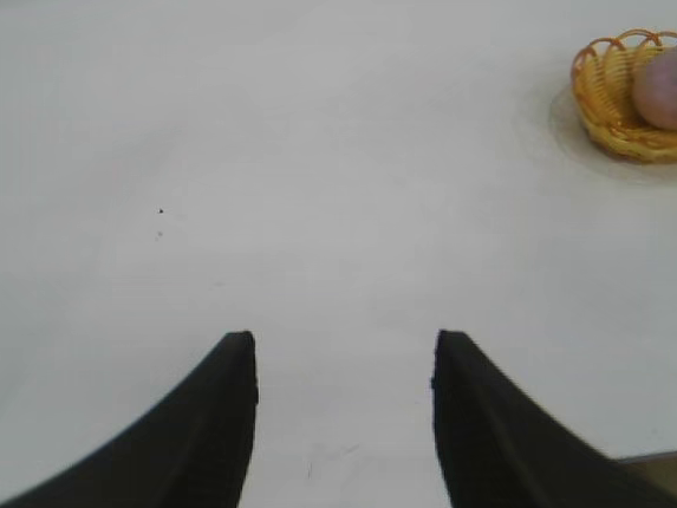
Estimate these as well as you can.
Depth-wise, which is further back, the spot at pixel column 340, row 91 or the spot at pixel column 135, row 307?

The spot at pixel column 340, row 91, by depth.

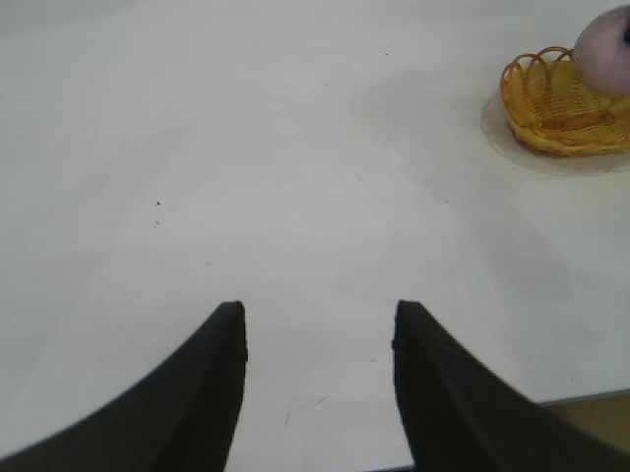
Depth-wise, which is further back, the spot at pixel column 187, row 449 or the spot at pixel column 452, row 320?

The spot at pixel column 452, row 320, by depth.

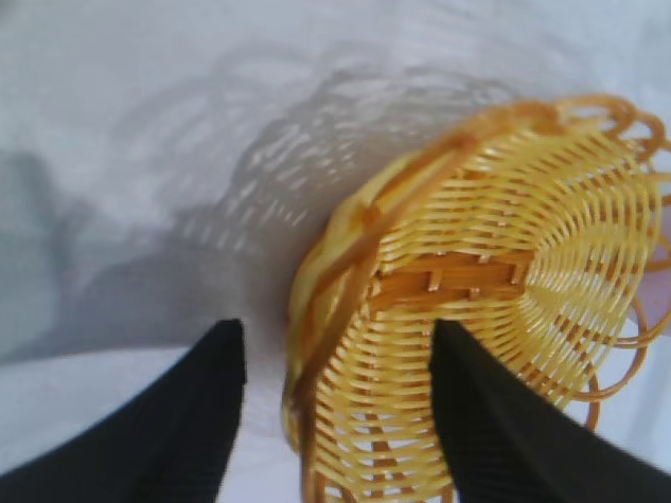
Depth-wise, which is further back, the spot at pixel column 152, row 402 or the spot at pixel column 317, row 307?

The spot at pixel column 317, row 307, by depth.

